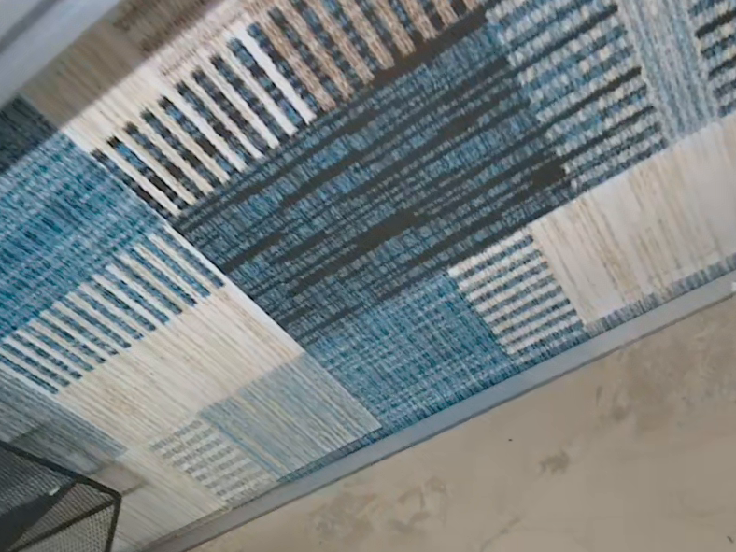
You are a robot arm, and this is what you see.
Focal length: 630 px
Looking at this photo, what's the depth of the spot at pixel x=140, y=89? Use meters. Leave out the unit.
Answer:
0.416
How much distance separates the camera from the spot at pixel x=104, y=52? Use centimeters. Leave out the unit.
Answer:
40.4
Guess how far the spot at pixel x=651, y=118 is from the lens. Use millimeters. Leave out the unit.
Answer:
403
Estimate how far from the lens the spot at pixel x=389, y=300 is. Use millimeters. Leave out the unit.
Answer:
506
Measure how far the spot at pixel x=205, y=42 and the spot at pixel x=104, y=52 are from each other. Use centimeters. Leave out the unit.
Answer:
5.8
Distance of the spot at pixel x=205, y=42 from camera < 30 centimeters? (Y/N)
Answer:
N.
